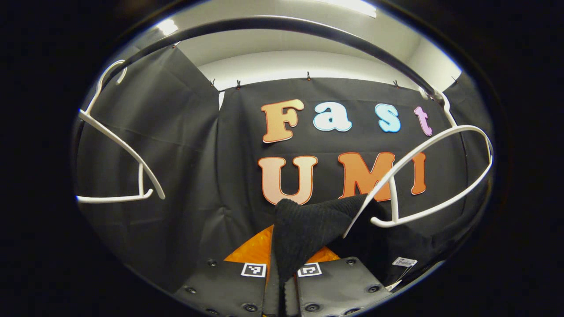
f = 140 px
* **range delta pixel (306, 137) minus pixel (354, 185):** 136 mm
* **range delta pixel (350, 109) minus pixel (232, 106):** -149 mm
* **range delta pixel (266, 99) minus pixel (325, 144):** 148 mm
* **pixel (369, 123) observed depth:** 752 mm
